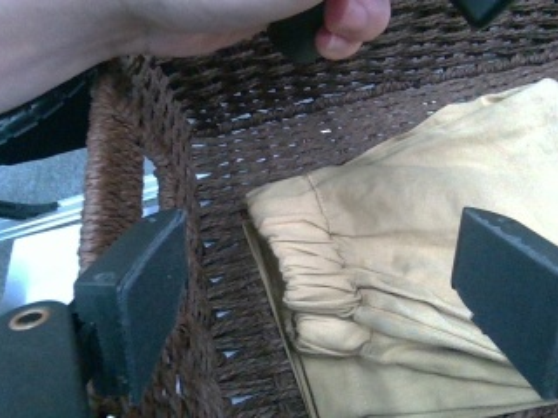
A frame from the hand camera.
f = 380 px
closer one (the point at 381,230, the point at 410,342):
the point at 410,342
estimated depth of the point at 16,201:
121 cm
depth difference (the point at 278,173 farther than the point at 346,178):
5 cm
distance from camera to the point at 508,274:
8 cm
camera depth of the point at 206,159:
28 cm
